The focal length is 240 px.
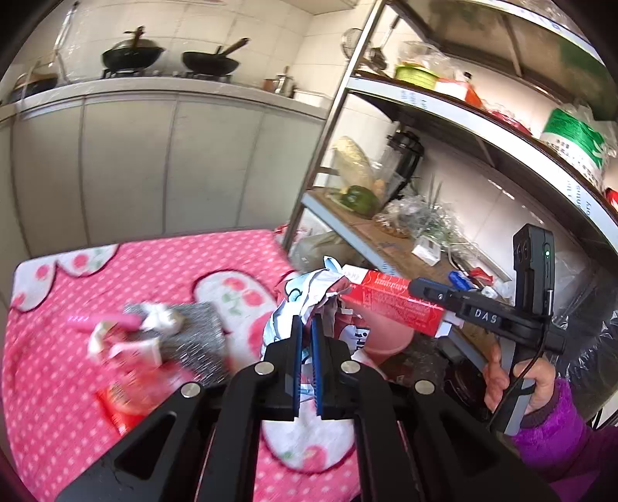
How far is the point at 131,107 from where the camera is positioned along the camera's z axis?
1.787ft

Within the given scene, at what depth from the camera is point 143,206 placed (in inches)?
33.08

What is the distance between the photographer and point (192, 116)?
28.77 inches

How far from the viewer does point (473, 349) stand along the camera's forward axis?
372mm

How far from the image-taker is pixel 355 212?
65.6cm

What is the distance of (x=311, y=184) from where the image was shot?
718mm

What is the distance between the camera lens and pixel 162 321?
0.227m

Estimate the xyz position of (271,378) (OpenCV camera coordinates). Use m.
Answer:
(-0.012, 0.039, 0.074)

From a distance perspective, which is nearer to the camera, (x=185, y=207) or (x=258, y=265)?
(x=258, y=265)

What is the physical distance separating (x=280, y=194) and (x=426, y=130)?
0.829m

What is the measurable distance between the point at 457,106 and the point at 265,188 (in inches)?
39.55

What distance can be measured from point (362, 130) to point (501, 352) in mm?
1065

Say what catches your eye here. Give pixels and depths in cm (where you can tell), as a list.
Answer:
- pink dotted cloth [70,379]
- crumpled wrapper [305,305]: 12.5 cm

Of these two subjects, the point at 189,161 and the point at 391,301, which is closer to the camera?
the point at 391,301

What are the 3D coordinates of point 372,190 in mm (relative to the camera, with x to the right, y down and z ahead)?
(193, -213, 661)

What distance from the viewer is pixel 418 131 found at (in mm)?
758

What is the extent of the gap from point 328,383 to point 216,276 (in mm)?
316

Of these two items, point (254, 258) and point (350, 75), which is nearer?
point (254, 258)
